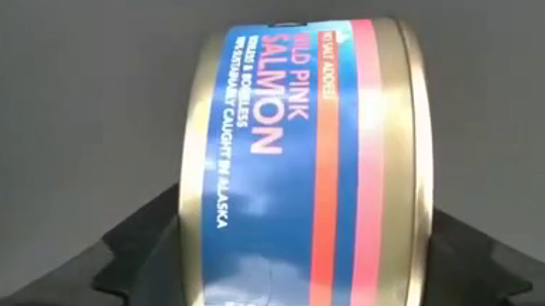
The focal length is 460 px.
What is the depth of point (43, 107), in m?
0.187
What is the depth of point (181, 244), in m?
0.084
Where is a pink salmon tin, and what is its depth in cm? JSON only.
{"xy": [309, 191], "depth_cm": 8.0}
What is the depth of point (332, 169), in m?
0.080
